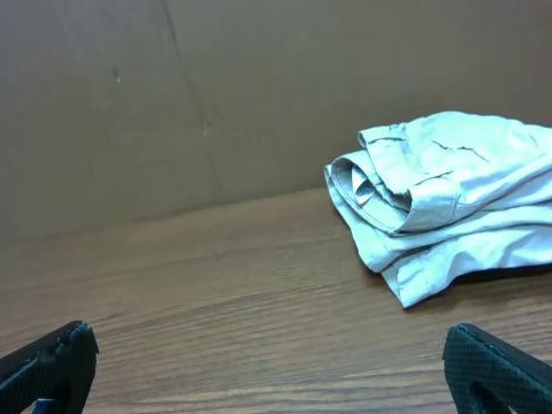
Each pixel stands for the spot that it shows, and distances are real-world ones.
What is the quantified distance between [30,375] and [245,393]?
0.856ft

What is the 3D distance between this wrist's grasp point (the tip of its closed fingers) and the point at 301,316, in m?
0.283

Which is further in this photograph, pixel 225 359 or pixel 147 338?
pixel 147 338

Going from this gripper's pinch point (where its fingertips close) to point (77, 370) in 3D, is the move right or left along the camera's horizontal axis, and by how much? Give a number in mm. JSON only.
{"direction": "left", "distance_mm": 45}

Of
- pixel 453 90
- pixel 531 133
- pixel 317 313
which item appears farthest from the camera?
pixel 453 90

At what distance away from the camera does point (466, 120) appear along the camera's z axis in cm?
51.2

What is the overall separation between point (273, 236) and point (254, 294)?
12.2 cm

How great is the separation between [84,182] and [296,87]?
38.7 cm

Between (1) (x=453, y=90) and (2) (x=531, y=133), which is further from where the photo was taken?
(1) (x=453, y=90)

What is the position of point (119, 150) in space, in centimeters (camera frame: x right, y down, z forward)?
(-25.5, -9.3, 60.0)

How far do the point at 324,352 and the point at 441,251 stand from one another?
5.58 inches

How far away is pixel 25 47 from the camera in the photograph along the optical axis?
52.0 centimetres

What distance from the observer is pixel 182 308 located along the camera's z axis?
0.415m

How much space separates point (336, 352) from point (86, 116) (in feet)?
1.652

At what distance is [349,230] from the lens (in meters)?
0.495

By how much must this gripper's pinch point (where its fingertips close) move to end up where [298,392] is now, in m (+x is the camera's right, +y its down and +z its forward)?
(0.020, 0.111, 0.198)

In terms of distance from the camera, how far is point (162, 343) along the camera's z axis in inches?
14.62

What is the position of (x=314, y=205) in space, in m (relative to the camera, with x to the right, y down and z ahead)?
(0.060, -0.003, 0.583)

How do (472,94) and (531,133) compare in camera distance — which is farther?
(472,94)

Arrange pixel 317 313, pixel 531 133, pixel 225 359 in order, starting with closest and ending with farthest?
pixel 225 359
pixel 317 313
pixel 531 133

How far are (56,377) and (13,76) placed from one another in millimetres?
618

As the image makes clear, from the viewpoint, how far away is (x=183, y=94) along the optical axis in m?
0.565

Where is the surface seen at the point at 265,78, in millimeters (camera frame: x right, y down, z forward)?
(-16, -193, 560)

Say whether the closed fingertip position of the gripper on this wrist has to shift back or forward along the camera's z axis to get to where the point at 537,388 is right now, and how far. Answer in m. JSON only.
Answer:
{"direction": "back", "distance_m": 0.031}

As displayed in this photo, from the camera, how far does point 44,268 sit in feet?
1.862

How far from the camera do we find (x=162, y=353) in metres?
0.358

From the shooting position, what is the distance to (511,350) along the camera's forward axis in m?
0.076
